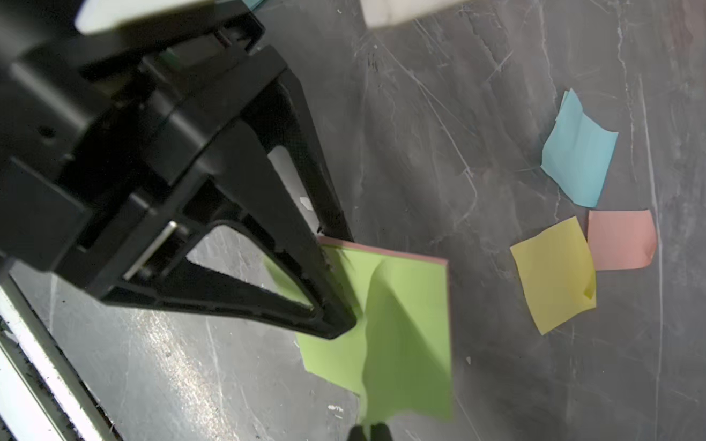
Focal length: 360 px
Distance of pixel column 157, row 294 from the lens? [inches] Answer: 3.8
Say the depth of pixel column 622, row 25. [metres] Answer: 0.362
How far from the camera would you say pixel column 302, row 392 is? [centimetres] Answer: 26.5
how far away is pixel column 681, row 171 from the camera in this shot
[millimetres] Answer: 352
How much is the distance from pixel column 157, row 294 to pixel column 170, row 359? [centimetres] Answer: 19.1
